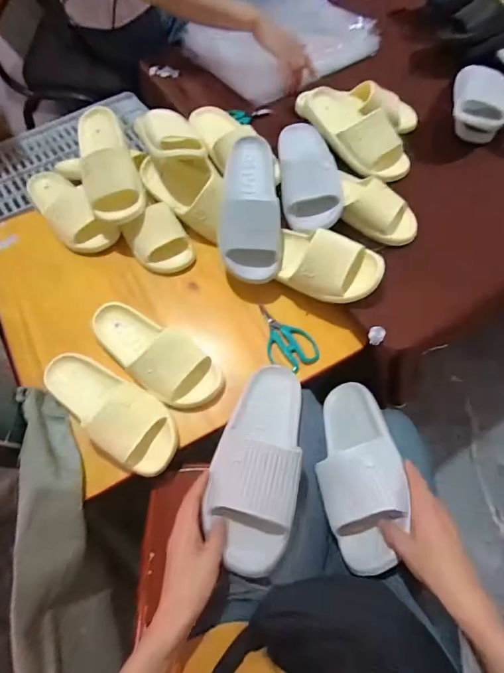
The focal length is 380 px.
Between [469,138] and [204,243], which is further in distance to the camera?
[469,138]

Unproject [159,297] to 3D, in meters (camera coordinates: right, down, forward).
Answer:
(-0.179, -0.076, 0.746)

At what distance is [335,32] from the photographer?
100.8cm

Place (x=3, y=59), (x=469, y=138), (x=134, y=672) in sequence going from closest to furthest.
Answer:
(x=134, y=672) < (x=469, y=138) < (x=3, y=59)

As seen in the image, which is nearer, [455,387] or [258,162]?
[258,162]

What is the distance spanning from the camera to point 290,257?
69.7cm

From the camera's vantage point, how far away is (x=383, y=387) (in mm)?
707

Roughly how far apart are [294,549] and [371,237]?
541 millimetres

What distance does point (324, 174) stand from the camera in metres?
0.72

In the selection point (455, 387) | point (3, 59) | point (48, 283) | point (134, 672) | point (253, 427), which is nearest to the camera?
point (134, 672)

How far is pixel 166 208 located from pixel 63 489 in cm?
51.6

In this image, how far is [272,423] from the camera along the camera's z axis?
1.839 feet

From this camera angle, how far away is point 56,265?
74.6cm

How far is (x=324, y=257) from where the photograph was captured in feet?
2.10

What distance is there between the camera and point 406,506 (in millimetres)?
476

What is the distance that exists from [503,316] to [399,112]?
664 mm

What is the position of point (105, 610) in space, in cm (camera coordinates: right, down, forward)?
(-25.0, 46.6, 65.4)

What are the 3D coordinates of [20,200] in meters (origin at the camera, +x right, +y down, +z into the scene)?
(-0.542, -0.317, 0.900)

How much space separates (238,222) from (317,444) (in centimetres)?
37.4

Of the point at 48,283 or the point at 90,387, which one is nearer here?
the point at 90,387

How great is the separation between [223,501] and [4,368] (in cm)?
49.7

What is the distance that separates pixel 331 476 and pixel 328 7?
4.039 ft

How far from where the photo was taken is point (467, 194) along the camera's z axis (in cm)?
81.4
